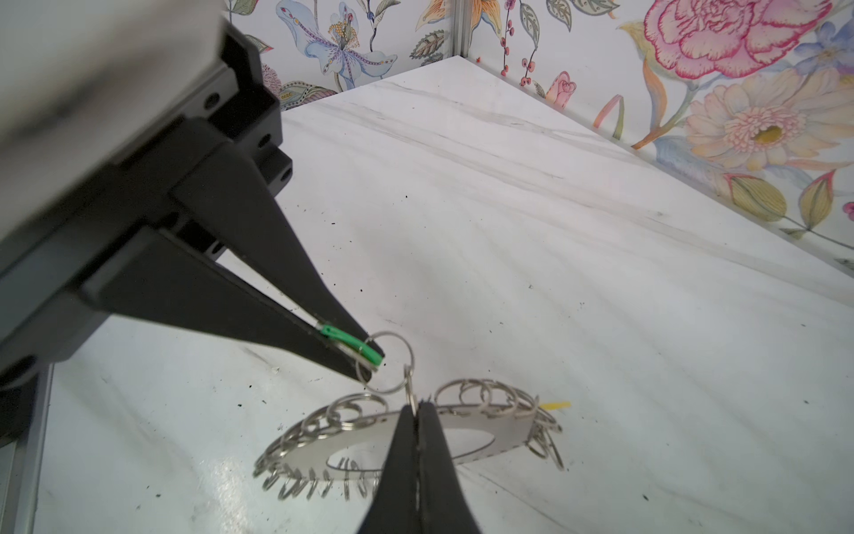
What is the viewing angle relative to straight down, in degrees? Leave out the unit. 36
